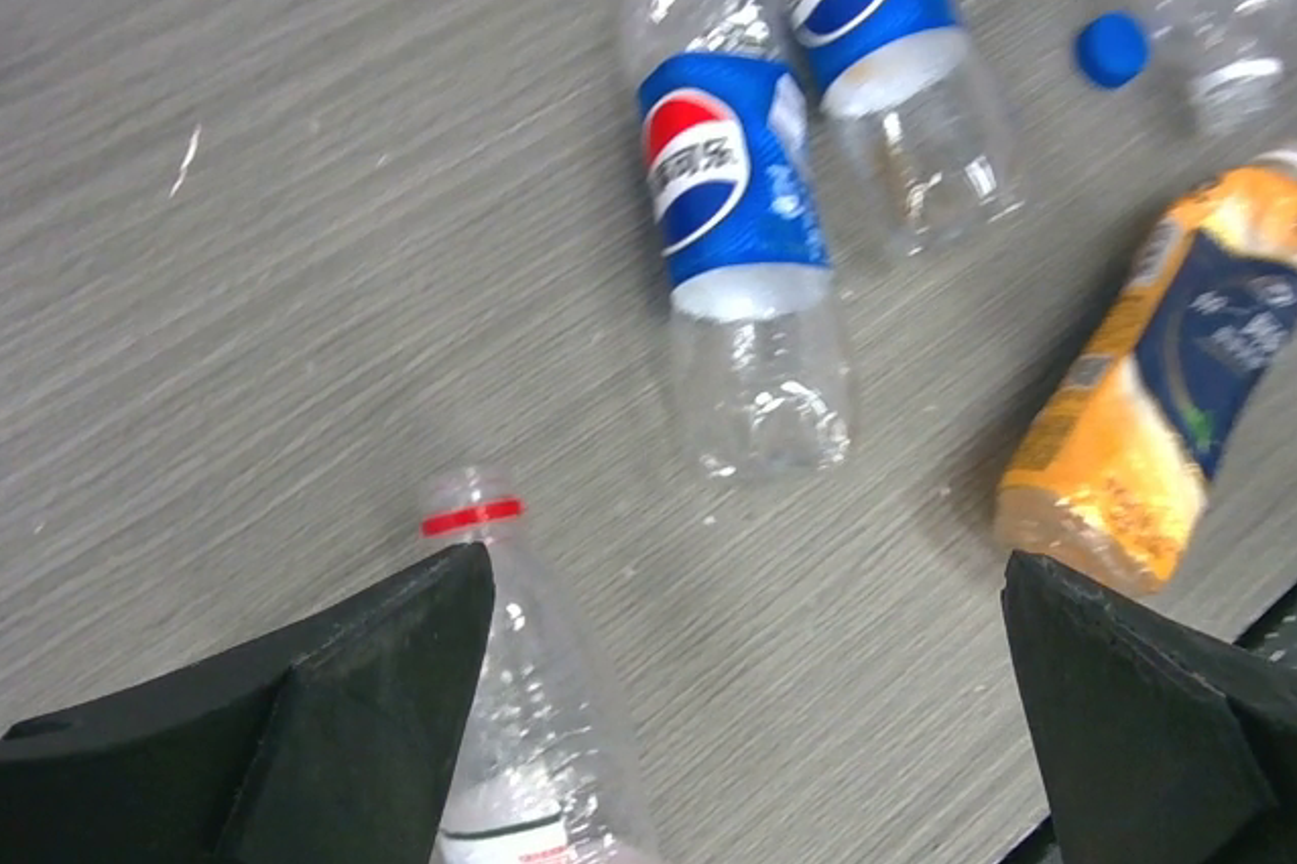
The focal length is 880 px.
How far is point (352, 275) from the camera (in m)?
0.301
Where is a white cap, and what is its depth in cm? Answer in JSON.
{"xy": [1295, 153], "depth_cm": 36.3}
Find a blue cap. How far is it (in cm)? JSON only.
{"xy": [1110, 41], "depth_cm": 37.8}
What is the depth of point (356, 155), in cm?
30.6
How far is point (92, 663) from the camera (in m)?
0.270
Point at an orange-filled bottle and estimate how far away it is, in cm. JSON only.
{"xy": [1104, 486], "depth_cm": 29.6}
